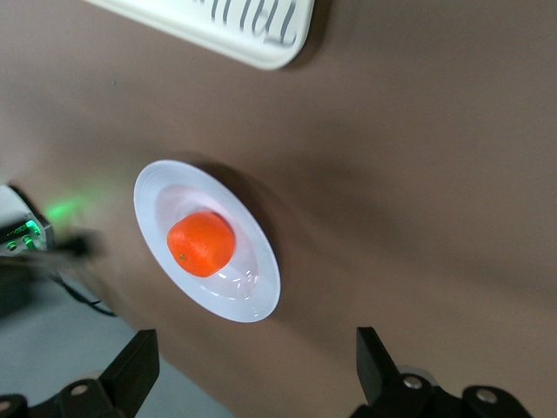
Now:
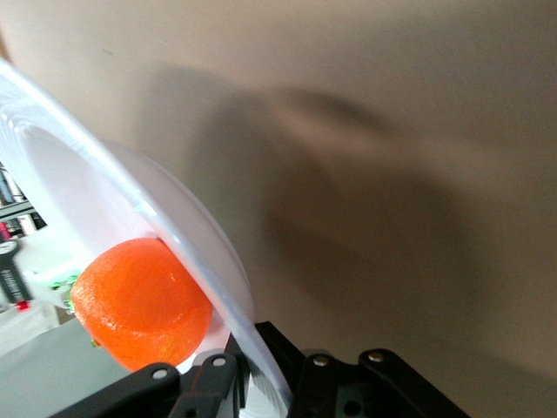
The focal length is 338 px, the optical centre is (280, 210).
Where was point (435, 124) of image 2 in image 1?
[310, 167]
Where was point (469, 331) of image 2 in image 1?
[324, 240]
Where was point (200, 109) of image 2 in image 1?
[196, 137]
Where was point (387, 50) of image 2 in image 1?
[293, 139]
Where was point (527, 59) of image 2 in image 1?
[334, 155]
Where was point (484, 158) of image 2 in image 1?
[325, 181]
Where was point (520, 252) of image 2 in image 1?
[336, 211]
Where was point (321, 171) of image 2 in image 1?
[266, 177]
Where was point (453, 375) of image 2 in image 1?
[320, 259]
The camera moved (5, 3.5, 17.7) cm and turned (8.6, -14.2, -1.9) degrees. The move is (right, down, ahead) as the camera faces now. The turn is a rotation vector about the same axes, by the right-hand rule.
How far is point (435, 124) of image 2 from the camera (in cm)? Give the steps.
In image 1: (310, 167)
Lens distortion: small
Without the rotation = (310, 167) rotated by (-8.6, 14.2, 1.9) degrees = (398, 220)
Disparity in y = 220 − 124 = 96 px
Pixels from centre = 220 − 210 = 10 px
Depth = (focal length × move down − pixels from centre × move ahead) / disparity = (338 × 3.5 − 10 × 17.7) / 96 = (1183 − 177) / 96 = 1006 / 96 = 10.5 cm
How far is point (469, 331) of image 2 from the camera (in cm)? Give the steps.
In image 1: (324, 240)
Lens distortion: small
Without the rotation = (324, 240) rotated by (-8.6, 14.2, 1.9) degrees = (414, 299)
Disparity in x = 414 − 469 = -55 px
Pixels from centre = 414 − 280 = 134 px
Depth = (focal length × move right − pixels from centre × move ahead) / disparity = (338 × 5 − 134 × 17.7) / (-55) = (1690 − 2371.8) / (-55) = -681.8 / (-55) = 12.4 cm
